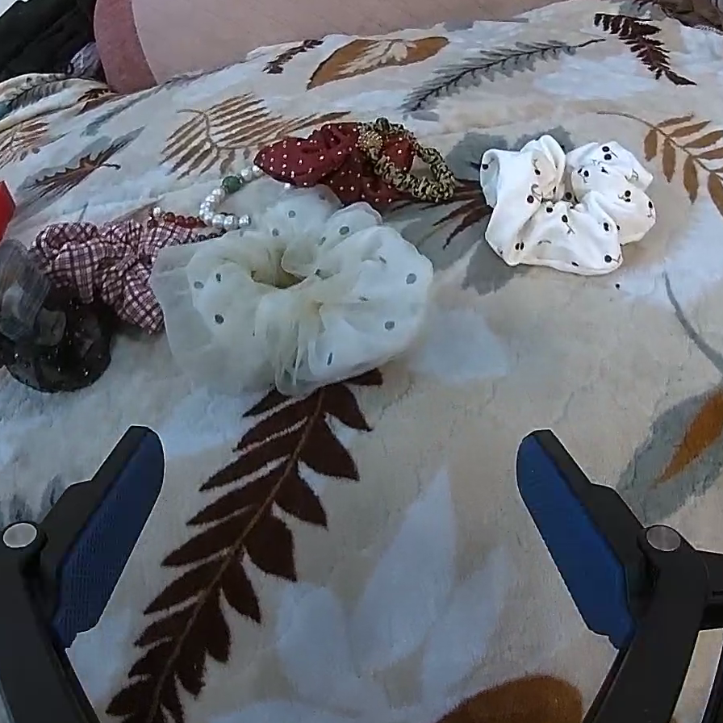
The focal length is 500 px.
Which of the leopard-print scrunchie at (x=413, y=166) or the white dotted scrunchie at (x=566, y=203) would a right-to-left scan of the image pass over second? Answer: the leopard-print scrunchie
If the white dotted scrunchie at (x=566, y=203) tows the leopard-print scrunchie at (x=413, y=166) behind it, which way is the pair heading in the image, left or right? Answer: right
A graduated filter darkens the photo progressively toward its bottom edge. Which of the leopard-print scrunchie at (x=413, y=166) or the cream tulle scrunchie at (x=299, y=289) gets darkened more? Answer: the cream tulle scrunchie
